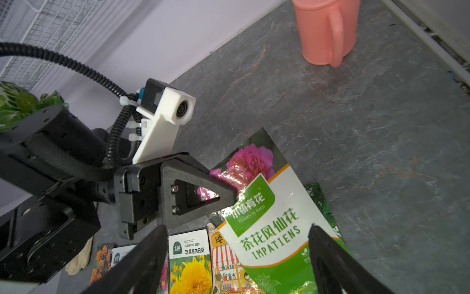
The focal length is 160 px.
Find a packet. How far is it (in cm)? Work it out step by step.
Location: (265, 226)
Edges: (233, 251), (309, 195)
Apparent size = √((309 - 233)² + (251 - 195)²) = 94 px
Real size ≈ 9.0 cm
Depth = focal length · real size / apparent size = 160 · 9.0 / 94 = 15.3 cm
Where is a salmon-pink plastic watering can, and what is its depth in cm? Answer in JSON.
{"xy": [327, 18], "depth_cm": 24.4}
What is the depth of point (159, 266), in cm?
9.1
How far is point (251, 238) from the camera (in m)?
0.159
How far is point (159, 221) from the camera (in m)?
0.161
